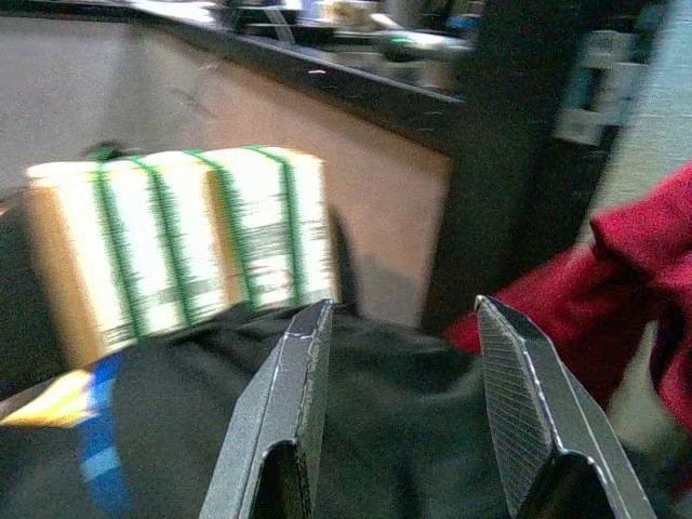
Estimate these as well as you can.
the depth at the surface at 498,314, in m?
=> 0.096 m.
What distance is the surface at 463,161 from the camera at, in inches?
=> 16.4 in.
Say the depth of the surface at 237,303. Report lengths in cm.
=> 39.5 cm.
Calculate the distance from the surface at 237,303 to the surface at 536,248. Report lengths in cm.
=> 26.7 cm.
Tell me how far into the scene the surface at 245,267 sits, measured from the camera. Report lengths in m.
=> 0.394 m.
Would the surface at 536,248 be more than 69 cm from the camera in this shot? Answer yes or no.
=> No.
